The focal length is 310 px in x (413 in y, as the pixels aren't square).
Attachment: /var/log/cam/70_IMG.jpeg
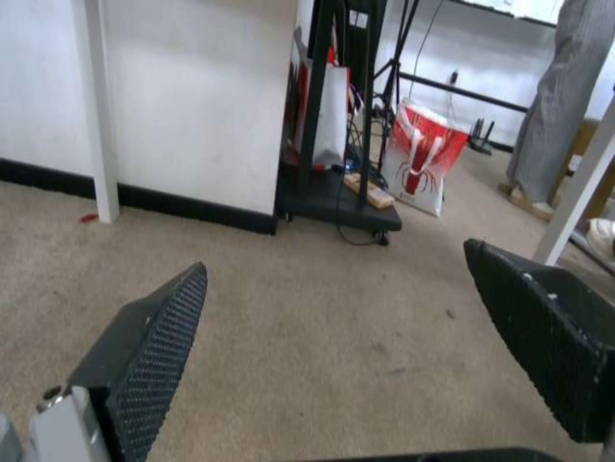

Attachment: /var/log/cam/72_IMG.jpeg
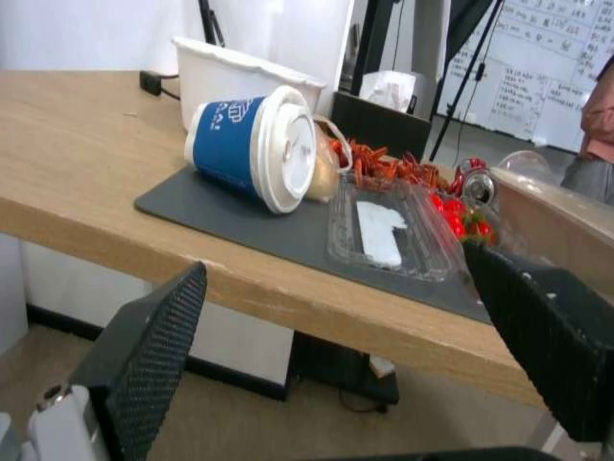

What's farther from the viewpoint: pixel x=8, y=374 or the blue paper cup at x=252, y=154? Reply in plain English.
Pixel x=8, y=374 is the more distant one.
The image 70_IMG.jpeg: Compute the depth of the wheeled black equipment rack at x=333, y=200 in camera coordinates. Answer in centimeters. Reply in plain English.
Around 100 cm.
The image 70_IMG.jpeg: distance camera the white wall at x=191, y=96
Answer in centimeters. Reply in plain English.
The white wall at x=191, y=96 sits about 77 cm away.
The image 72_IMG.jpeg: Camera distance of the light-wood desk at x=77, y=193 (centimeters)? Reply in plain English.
Approximately 23 cm.
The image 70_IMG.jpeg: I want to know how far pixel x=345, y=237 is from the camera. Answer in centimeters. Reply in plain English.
Around 101 cm.
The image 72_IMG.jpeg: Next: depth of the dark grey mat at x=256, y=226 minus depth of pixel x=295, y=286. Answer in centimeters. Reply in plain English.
5 cm behind.
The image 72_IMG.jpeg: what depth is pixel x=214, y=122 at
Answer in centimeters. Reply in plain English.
It's about 29 cm away.
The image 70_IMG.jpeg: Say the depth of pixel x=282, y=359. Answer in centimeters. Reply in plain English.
I'd estimate 60 cm.
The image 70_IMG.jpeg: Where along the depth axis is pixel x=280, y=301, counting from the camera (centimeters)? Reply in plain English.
Somewhere near 72 cm.
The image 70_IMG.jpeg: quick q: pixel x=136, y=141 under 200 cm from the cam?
yes
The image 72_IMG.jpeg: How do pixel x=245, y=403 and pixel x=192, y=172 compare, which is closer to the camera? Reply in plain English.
Pixel x=192, y=172 is closer to the camera.
